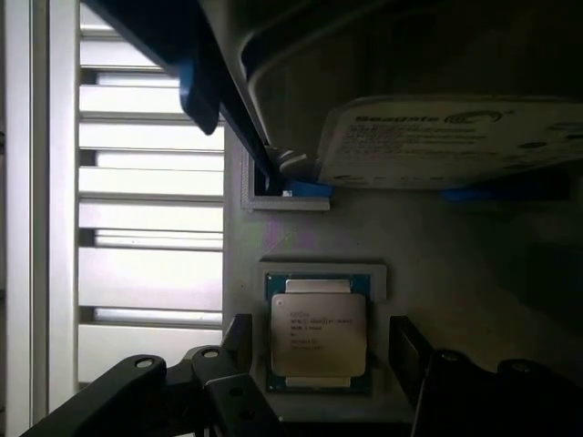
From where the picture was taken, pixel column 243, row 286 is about 17.1 cm away.
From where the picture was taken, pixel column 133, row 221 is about 17.9 cm away.
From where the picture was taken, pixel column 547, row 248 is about 15.8 cm away.
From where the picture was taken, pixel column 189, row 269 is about 17.9 cm away.
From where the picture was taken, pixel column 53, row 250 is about 18.1 cm away.
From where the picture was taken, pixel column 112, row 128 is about 17.8 cm away.
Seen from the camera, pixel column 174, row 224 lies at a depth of 17.8 cm.
